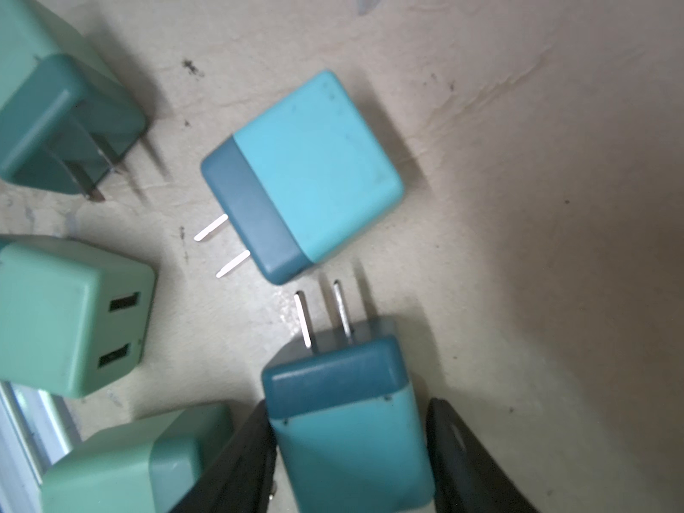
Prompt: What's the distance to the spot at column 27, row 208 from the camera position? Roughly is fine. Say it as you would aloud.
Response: twelve centimetres

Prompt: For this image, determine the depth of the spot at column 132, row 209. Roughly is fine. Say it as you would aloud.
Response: twelve centimetres

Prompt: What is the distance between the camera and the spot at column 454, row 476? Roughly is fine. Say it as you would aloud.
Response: seven centimetres

